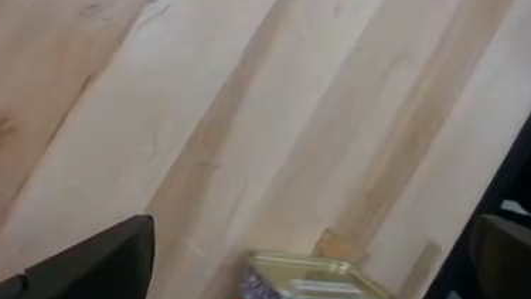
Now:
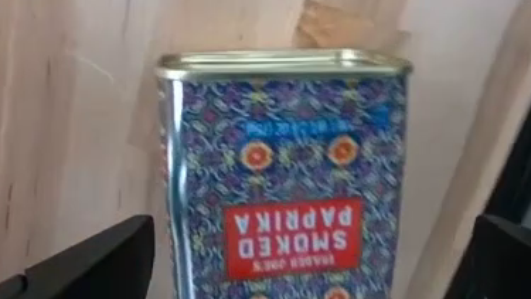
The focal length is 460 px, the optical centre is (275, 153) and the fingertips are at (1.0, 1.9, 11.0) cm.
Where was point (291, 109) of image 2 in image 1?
out of view
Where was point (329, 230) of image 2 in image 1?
out of view
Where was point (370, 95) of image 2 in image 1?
out of view
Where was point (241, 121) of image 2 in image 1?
out of view
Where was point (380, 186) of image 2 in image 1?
out of view
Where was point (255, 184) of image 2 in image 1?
out of view
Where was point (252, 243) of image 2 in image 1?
out of view
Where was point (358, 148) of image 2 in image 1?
out of view
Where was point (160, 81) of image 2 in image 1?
[279, 295]
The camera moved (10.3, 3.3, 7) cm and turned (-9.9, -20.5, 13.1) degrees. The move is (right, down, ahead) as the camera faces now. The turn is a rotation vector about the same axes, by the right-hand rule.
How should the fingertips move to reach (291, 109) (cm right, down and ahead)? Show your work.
In image 1: out of view, so can't triangulate
Depth ≈ 11.2 cm
Right of the camera = (x - centre x) · depth / focal length = (291 - 275) · 11.2 / 460 = 0.4 cm
Down from the camera = (y - centre y) · depth / focal length = (109 - 153) · 11.2 / 460 = -1.1 cm
From the fingertips = (right, down, depth) - fingertips = (0.4, -1.1, 11.2) - (1.0, 1.9, 11.0) = (-0.6, -3.0, 0.2) cm
If I closed now, would that point be between the fingertips? no
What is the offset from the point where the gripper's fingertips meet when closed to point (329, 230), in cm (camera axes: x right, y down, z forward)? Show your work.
In image 1: out of view, so can't triangulate
Depth ≈ 12.5 cm
Right of the camera = (x - centre x) · depth / focal length = (329 - 275) · 12.5 / 460 = 1.5 cm
Down from the camera = (y - centre y) · depth / focal length = (230 - 153) · 12.5 / 460 = 2.1 cm
From the fingertips = (right, down, depth) - fingertips = (1.5, 2.1, 12.5) - (1.0, 1.9, 11.0) = (0.5, 0.2, 1.5) cm
If I closed now, would that point be between the fingertips? maybe
